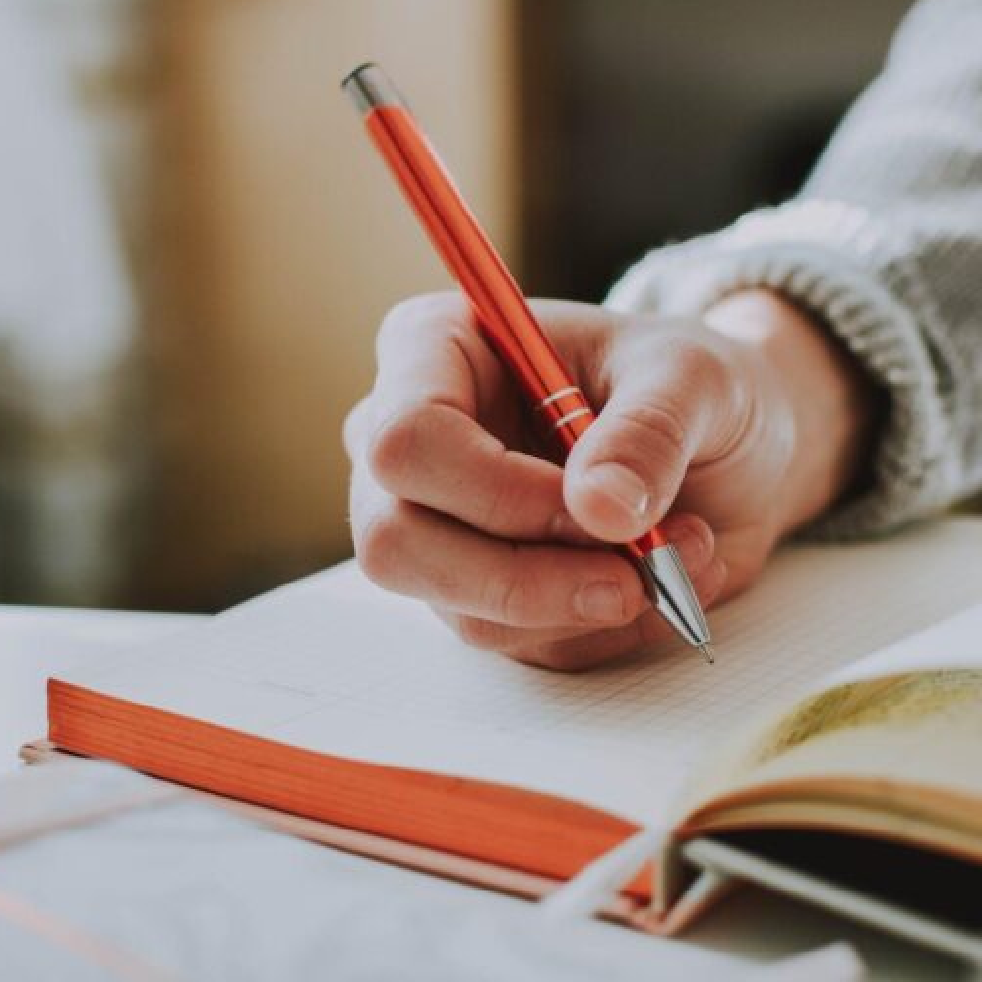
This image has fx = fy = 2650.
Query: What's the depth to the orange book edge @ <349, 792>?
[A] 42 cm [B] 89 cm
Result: A
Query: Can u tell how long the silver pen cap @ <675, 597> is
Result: 2 cm
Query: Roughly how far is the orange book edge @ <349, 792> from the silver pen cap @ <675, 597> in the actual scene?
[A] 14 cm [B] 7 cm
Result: B
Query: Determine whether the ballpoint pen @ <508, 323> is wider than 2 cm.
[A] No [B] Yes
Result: A
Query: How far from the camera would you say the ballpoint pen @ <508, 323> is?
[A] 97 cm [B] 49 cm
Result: B
